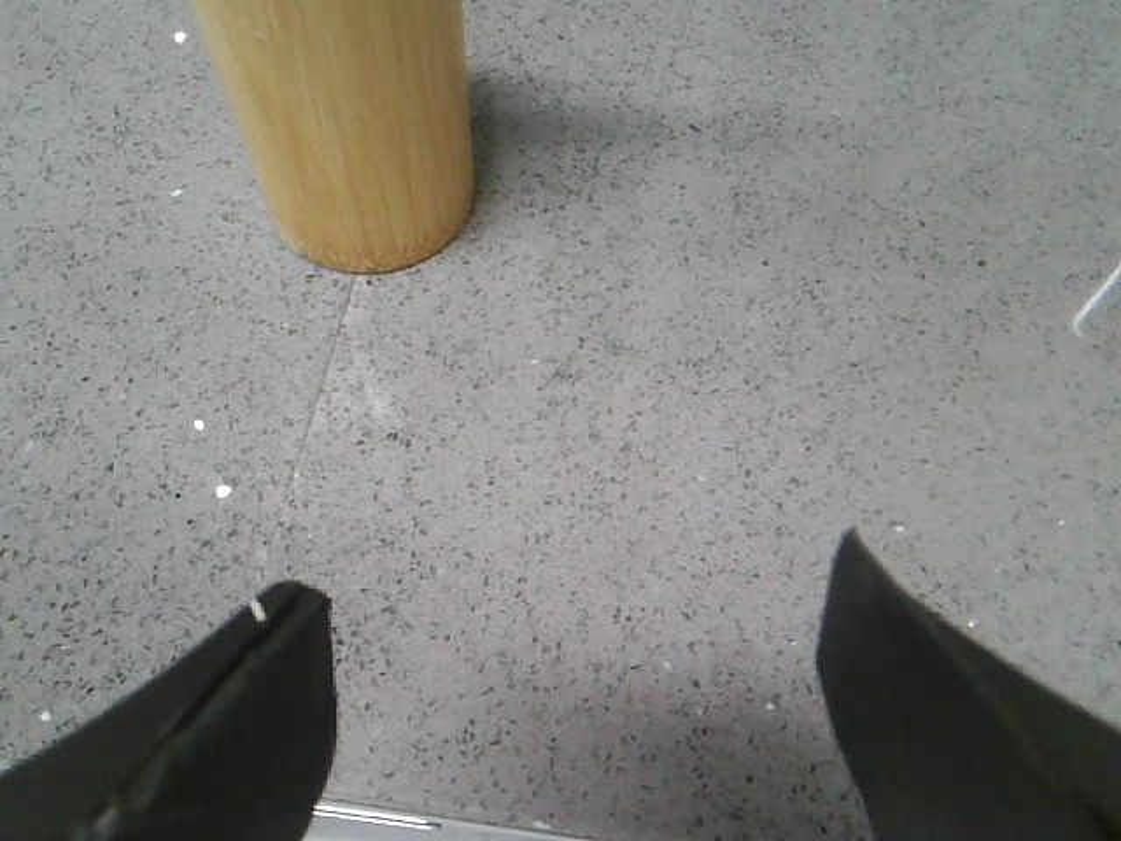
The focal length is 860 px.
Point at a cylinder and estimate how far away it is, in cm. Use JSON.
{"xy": [344, 88], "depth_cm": 25.4}
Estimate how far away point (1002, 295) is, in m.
0.328
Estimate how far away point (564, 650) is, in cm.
26.1
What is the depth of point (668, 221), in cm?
34.3
